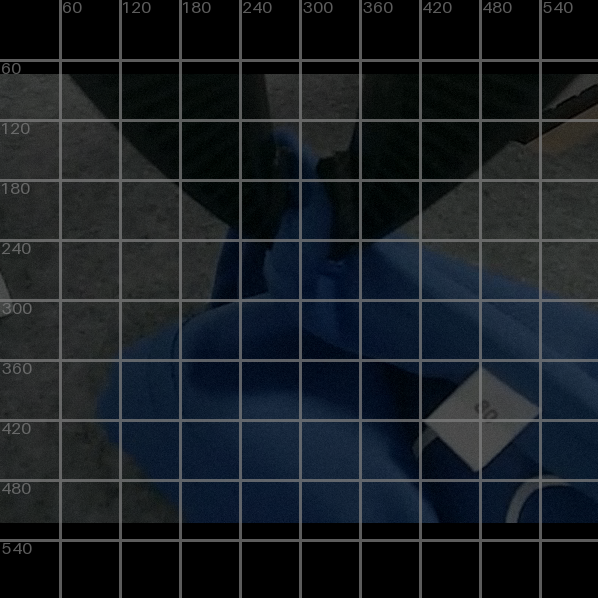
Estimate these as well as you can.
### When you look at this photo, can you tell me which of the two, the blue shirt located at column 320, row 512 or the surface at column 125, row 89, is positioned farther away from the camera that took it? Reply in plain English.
In terms of distance to the camera, between the blue shirt located at column 320, row 512 and the surface at column 125, row 89 the larger belongs to the blue shirt located at column 320, row 512.

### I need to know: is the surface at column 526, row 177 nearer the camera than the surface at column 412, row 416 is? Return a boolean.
false

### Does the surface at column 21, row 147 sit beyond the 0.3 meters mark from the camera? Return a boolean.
false

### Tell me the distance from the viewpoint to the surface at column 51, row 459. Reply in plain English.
Measured from the camera, the surface at column 51, row 459 is 0.162 meters away.

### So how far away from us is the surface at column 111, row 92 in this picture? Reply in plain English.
Seen from the camera, the surface at column 111, row 92 lies at a depth of 0.090 meters.

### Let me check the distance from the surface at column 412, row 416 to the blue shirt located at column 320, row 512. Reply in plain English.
The direct distance between the surface at column 412, row 416 and the blue shirt located at column 320, row 512 works out to 0.031 meters.

